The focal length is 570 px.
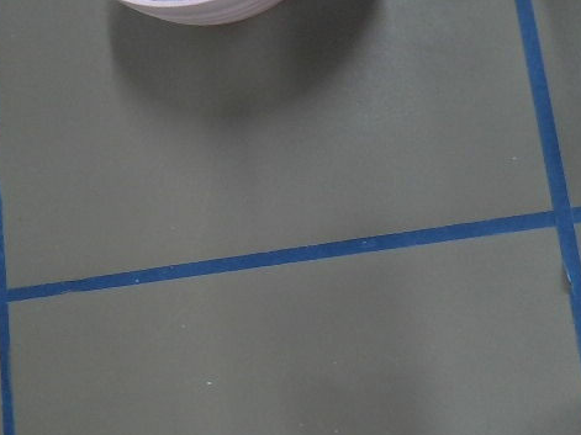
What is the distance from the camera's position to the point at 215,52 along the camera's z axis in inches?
16.46

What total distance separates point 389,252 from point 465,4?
173mm

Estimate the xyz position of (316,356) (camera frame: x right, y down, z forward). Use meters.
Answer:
(0.017, 0.093, 0.377)

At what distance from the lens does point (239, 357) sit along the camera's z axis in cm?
38.7

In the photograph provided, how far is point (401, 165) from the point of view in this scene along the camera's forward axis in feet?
1.25

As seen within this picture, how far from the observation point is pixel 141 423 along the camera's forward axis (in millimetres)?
395

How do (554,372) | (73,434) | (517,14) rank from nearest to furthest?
1. (554,372)
2. (517,14)
3. (73,434)

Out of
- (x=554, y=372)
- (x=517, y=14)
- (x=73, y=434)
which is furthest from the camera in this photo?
(x=73, y=434)

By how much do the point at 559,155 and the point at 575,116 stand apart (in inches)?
1.06

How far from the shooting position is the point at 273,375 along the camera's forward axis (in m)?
0.38

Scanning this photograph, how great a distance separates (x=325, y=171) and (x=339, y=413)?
0.528ft

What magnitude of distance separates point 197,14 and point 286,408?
10.14 inches

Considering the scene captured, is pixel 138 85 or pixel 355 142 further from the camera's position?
pixel 138 85

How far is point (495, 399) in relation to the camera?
13.86 inches

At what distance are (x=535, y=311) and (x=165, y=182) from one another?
26.3 centimetres

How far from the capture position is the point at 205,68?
41.8cm

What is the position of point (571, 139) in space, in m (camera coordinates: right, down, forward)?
(0.176, -0.049, 0.362)

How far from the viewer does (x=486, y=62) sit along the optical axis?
0.38 metres

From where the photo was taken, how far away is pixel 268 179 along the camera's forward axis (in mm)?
398

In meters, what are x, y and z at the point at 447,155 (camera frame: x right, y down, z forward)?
(0.102, -0.040, 0.376)

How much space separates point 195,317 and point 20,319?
0.14m

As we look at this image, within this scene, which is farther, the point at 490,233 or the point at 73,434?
the point at 73,434

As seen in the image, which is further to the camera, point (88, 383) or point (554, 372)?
point (88, 383)
